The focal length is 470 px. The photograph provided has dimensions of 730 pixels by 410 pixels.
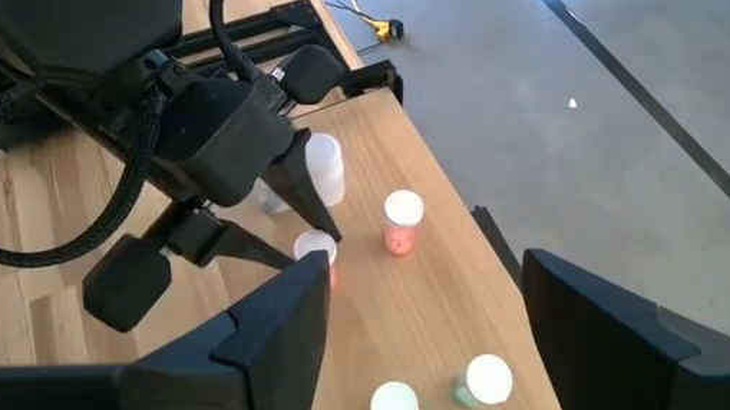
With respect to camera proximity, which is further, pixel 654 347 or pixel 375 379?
pixel 375 379

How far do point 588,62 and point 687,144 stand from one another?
48.5 cm

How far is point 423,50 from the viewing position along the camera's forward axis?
5.965ft

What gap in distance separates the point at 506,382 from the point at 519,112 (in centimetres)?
156.4

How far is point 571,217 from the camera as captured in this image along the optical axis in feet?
4.844

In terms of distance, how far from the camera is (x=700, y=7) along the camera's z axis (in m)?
1.957

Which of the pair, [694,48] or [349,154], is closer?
[349,154]

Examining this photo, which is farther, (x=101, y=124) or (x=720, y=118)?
(x=720, y=118)

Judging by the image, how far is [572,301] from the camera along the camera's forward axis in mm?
82

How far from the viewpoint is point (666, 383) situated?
0.059 m

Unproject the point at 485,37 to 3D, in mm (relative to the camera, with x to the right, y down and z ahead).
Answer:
(494, -685, 1855)

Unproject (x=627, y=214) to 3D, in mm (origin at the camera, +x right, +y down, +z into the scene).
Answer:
(864, 31, 1480)

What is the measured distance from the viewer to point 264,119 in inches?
9.22

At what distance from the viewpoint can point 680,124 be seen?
165.9 centimetres

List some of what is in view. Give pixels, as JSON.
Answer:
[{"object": "clear bottle", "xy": [321, 167]}]

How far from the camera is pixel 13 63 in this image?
0.598ft

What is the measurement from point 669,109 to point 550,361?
199.1 cm

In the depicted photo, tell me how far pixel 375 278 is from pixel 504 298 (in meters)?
0.099
